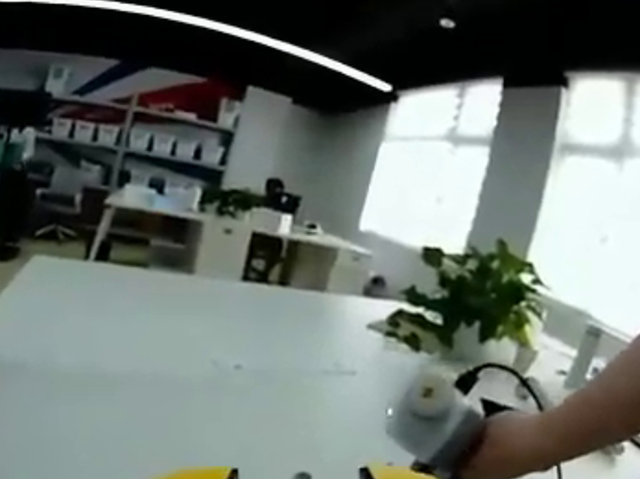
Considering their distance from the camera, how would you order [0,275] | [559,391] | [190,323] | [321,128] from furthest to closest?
[321,128] → [0,275] → [559,391] → [190,323]

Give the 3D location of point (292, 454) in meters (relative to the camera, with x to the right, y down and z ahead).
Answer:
(-0.033, 0.272, 0.443)

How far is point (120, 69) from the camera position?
487.7cm

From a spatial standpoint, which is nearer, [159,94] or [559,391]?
[559,391]

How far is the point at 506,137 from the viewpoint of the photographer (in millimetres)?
3026

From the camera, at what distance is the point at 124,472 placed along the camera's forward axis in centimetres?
31.8

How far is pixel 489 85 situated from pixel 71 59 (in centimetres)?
549.7

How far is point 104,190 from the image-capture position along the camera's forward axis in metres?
4.54

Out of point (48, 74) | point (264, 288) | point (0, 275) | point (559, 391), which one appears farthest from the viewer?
point (48, 74)

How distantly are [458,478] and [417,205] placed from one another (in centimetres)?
389.4

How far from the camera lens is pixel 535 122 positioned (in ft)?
9.01

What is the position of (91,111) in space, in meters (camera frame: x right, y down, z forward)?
(-3.164, -1.945, 4.656)

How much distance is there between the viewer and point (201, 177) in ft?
17.55

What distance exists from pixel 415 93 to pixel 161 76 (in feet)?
11.83

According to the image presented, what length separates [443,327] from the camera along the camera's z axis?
0.99 m

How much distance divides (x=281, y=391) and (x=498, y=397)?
1.857 ft

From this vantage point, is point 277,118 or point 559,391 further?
point 277,118

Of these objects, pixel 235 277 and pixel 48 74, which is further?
pixel 48 74

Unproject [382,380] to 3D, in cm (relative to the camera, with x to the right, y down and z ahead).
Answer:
(13.4, 29.0, 77.0)

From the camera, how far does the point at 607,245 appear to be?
2.11 m

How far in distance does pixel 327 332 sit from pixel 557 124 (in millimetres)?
2687

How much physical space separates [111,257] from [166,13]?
267.8 cm

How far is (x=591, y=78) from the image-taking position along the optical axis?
2292 millimetres
